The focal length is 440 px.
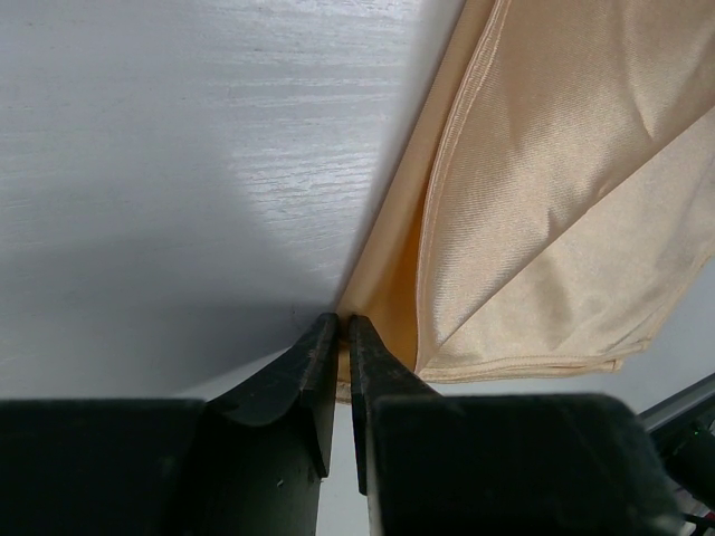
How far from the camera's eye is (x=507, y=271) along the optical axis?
17.6 cm

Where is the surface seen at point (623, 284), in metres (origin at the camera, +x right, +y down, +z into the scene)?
(0.145, 0.005, 0.239)

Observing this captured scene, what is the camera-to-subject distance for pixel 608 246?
0.21 m

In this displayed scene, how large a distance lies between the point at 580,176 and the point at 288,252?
0.12 m

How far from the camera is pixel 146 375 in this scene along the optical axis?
0.417 ft

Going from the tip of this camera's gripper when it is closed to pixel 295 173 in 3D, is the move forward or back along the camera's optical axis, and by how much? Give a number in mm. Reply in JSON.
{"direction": "back", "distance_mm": 29}

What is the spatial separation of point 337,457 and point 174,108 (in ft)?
0.50

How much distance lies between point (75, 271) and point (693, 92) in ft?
0.77

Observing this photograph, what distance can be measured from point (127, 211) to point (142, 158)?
14mm

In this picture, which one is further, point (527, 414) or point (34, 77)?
point (34, 77)

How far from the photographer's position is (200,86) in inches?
3.91

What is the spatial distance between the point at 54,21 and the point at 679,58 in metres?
0.20

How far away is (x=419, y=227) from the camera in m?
0.15

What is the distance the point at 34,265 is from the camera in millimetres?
100

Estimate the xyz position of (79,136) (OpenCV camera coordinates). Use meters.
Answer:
(-0.060, -0.030, 0.093)

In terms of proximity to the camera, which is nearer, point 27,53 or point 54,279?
point 27,53

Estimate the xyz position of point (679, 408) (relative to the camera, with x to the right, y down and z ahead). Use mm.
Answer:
(303, 127, 411)

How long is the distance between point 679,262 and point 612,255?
8.3cm

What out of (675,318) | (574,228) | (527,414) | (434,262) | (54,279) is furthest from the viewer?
(675,318)

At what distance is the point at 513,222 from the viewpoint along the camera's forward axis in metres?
0.16

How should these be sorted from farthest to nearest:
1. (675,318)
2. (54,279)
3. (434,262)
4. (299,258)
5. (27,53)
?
(675,318) > (434,262) > (299,258) > (54,279) > (27,53)

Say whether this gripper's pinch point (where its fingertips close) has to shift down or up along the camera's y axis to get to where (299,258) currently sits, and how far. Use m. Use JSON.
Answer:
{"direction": "up", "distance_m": 0.021}

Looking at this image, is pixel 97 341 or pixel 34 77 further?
pixel 97 341

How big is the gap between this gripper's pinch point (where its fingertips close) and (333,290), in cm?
1.2

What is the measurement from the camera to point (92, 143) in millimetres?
94

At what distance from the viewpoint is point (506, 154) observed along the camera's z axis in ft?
0.48

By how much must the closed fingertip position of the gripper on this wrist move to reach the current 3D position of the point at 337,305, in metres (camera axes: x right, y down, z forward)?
(-0.002, -0.006, 0.001)
